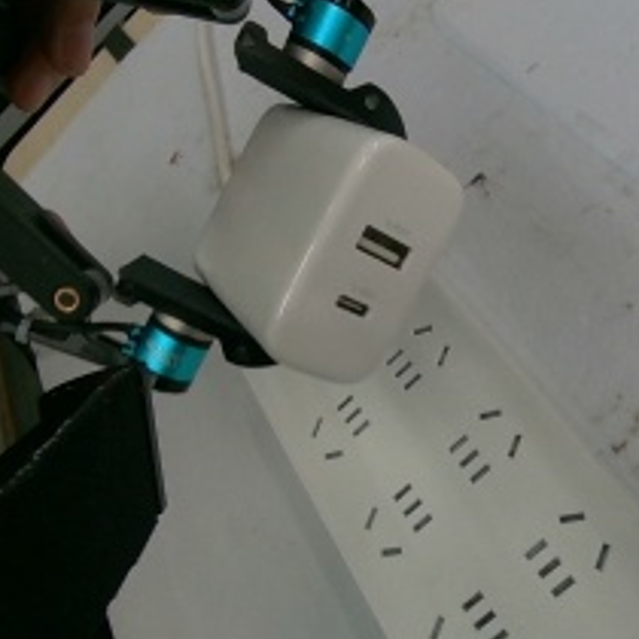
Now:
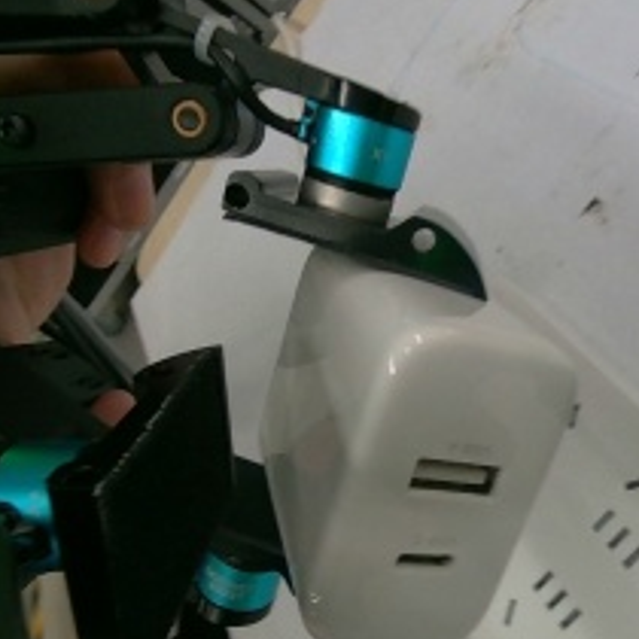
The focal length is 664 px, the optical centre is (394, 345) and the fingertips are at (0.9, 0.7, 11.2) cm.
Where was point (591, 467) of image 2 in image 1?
[452, 401]
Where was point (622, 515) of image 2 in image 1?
[473, 440]
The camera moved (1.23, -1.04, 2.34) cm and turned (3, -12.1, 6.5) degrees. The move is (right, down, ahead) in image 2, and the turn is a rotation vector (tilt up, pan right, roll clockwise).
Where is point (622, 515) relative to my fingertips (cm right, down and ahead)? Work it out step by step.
In image 1: (473, 440)
Lens distortion: small
With the camera's turn undone = (473, 440) rotated by (-3, 12.1, -6.5) degrees = (635, 463)
Parallax in y = 463 - 515 = -52 px
Pixels from centre = 463 - 345 = 118 px
Depth = (focal length × move down - pixels from centre × move ahead) / parallax = (664 × (-1.04) - 118 × 2.34) / (-52) = (-690.56 - 276.12) / (-52) = -966.68 / (-52) = 18.6 cm
Right of the camera = (x - centre x) × depth / focal length = (622 - 394) × 18.6 / 664 = 6.4 cm
Down from the camera = (y - centre y) × depth / focal length = (515 - 345) × 18.6 / 664 = 4.8 cm
From the fingertips = (right, down, depth) - fingertips = (6.4, 4.8, 18.6) - (0.9, 0.7, 11.2) = (5.5, 4.1, 7.4) cm
Between the fingers? no
